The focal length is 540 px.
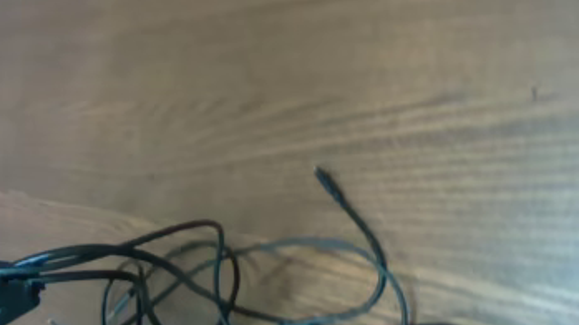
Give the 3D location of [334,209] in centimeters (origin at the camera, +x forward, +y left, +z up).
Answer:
(41.0, -3.5, -3.6)

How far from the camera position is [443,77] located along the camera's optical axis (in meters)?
0.37

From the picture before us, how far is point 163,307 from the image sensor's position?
514mm

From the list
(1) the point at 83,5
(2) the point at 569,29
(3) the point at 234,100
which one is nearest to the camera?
(2) the point at 569,29

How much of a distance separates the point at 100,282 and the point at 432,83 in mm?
406

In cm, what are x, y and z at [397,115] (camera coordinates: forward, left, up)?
(39.0, -8.0, 3.5)

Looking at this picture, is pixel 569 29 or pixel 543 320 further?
pixel 569 29

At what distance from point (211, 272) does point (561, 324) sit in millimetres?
296

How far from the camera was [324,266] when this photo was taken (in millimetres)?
405

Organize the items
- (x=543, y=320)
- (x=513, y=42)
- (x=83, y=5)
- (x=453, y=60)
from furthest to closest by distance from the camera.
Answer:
(x=83, y=5) > (x=453, y=60) > (x=513, y=42) > (x=543, y=320)

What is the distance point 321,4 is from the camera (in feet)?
1.52

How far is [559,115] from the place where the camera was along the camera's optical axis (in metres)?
0.31

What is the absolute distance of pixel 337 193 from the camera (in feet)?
1.34

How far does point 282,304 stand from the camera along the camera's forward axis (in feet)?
1.39

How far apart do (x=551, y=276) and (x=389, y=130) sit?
0.15 meters

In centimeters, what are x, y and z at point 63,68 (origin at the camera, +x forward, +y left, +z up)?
(73.3, 28.3, 11.8)

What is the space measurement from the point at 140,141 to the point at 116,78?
0.10 meters

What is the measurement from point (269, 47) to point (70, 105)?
1.078ft

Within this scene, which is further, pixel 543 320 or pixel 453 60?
pixel 453 60

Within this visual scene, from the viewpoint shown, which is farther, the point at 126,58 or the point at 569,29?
the point at 126,58

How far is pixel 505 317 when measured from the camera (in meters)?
0.31

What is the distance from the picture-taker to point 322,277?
1.324ft

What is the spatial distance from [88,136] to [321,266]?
0.37 m
